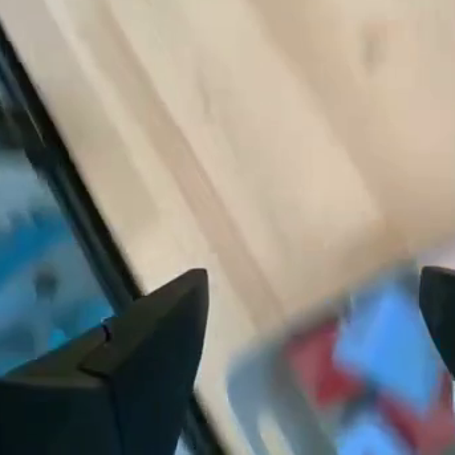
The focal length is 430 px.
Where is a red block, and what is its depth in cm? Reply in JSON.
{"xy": [329, 386], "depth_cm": 29.7}
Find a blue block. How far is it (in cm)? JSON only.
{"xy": [385, 350], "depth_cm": 23.1}
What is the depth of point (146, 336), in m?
0.070
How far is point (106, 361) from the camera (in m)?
0.061
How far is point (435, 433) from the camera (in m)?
0.238
